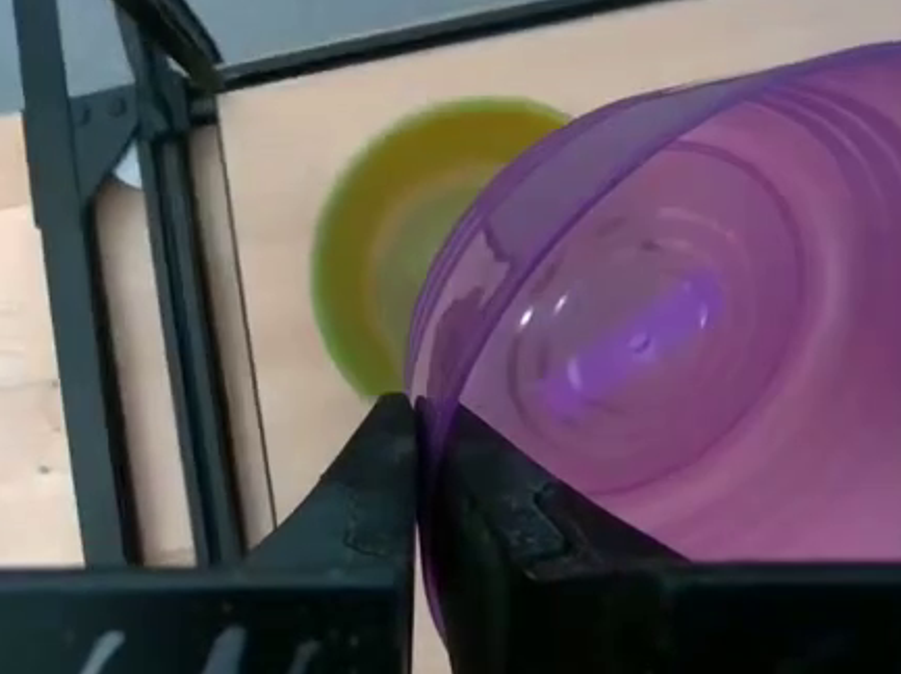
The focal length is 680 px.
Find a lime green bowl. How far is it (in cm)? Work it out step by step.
Location: (413, 179)
Endpoints: (329, 348), (486, 97)
Size in the image = √((486 - 329)² + (348 - 97)²) = 296 px
Physical size ≈ 10.0 cm
Depth = focal length · physical size / size in the image = 680 · 10.0 / 296 = 23.0 cm
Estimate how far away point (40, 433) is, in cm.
33.2
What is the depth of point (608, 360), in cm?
13.8
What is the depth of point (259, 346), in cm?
28.3
